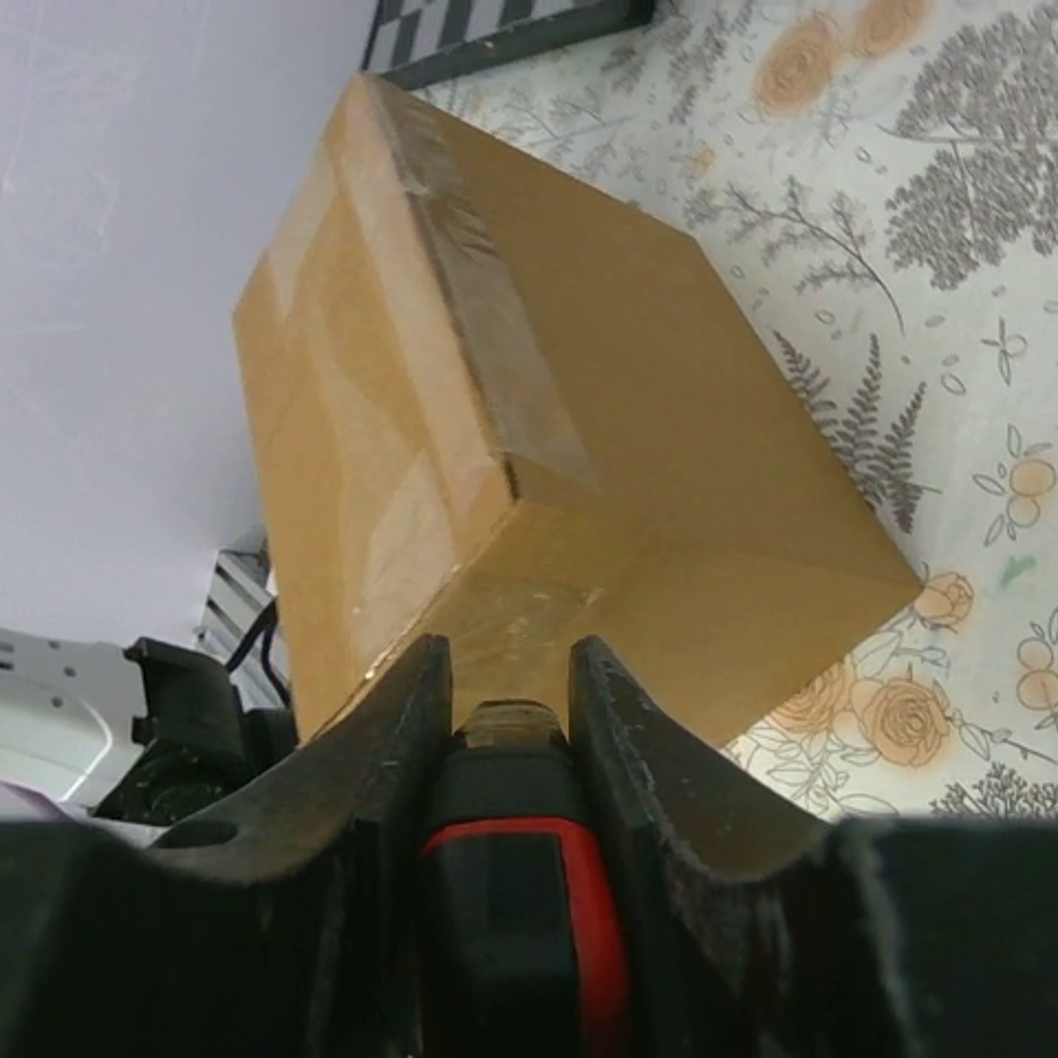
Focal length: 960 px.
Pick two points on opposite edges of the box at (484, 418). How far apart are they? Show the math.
True size ≈ 18.5 cm
Opposite edges: (256, 455), (776, 371)
Size in the image = √((776 − 256)² + (455 − 371)²) = 527 px
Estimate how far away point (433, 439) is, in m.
0.236
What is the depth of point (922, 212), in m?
0.319
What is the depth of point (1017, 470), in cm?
28.0
